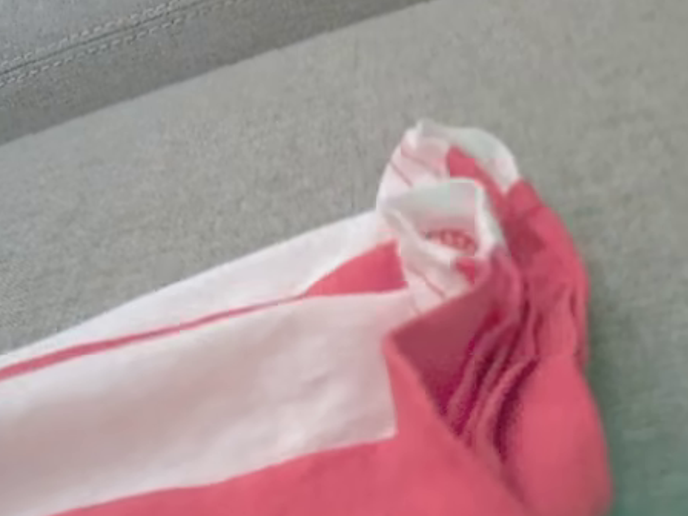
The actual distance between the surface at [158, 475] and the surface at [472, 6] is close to 16 cm.
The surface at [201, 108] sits 23 cm from the camera.
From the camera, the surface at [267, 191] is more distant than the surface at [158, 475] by 7 cm.
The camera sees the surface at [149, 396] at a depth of 11 cm.
